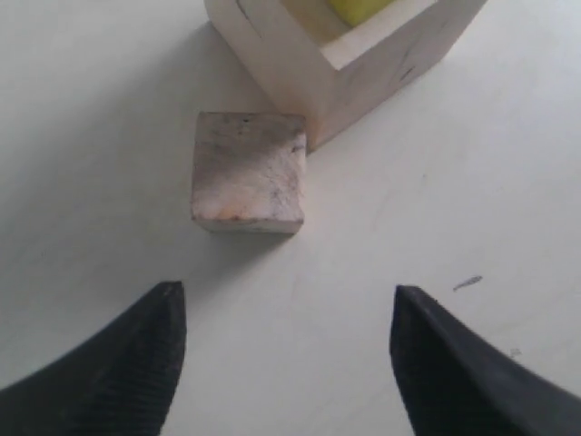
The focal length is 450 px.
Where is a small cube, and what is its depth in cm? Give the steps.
Pixel: (249, 154)
Edge pixels: (193, 171), (303, 174)
Apparent size = sqrt((303 - 193)^2 + (174 - 171)^2) = 110 px
Real size: about 3.8 cm
Distance from the camera = focal length * real size / apparent size = 450 * 3.8 / 110 = 15.5 cm
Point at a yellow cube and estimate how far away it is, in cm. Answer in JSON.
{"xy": [351, 14], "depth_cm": 12.0}
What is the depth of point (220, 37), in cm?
20.7
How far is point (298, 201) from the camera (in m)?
0.15
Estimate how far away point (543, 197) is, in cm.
19.7
